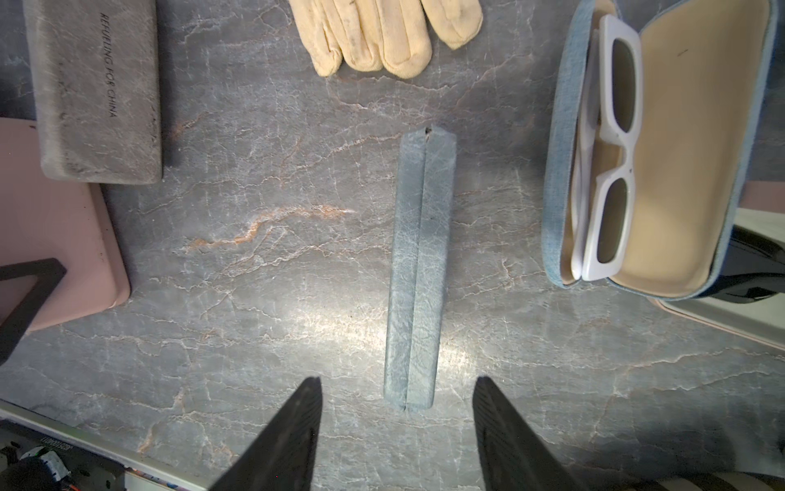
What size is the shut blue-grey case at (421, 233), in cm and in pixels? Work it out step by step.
True size ≈ 16.1 cm
Edges: (407, 409), (430, 126)
Size in pixels = √((430 - 407)² + (409 - 126)²) = 284 px
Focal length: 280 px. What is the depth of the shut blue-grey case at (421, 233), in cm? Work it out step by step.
Depth = focal length · true size / size in pixels = 280 · 16.1 / 284 = 15.9 cm
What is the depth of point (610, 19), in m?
0.156
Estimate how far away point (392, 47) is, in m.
0.200
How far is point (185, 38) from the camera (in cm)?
24.2
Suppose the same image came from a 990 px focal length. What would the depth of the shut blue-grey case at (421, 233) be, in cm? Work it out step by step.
Depth = focal length · true size / size in pixels = 990 · 16.1 / 284 = 56.1 cm
